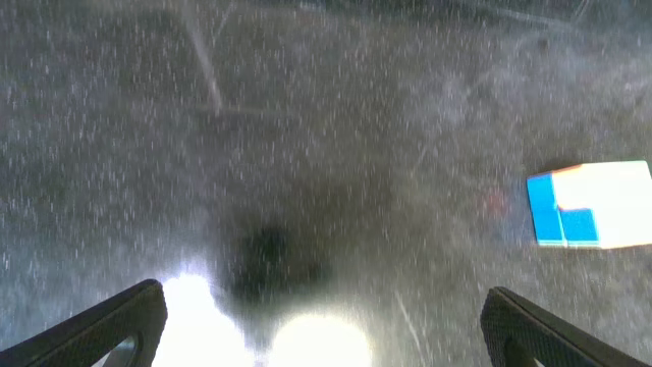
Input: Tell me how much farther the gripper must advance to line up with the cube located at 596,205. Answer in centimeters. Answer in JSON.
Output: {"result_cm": 11.0}
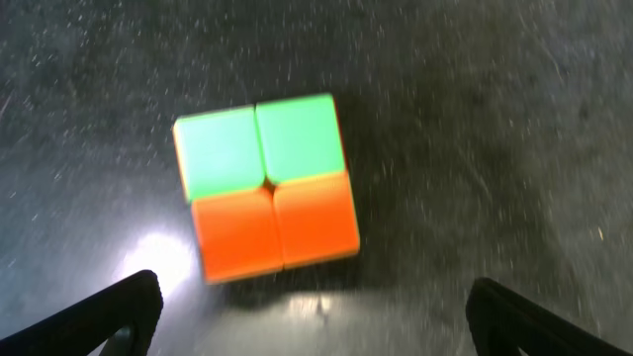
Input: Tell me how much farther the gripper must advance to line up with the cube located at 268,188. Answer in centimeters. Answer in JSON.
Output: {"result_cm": 1.8}
